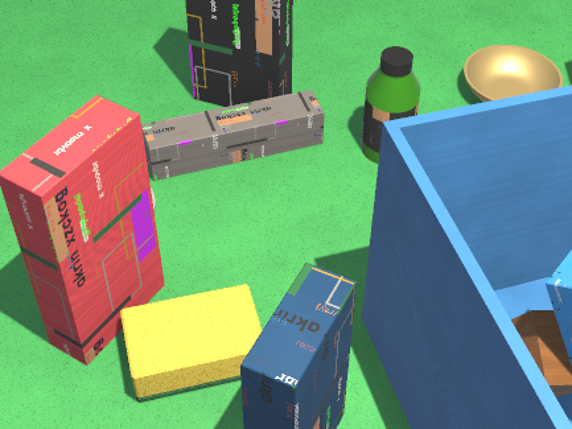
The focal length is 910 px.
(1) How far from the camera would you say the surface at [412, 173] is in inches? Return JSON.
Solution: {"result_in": 23}
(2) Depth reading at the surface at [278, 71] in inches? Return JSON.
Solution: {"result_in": 35}
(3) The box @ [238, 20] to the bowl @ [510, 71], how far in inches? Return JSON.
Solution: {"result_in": 13}
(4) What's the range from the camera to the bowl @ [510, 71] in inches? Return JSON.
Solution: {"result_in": 39}
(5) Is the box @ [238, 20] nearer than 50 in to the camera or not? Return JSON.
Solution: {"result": true}
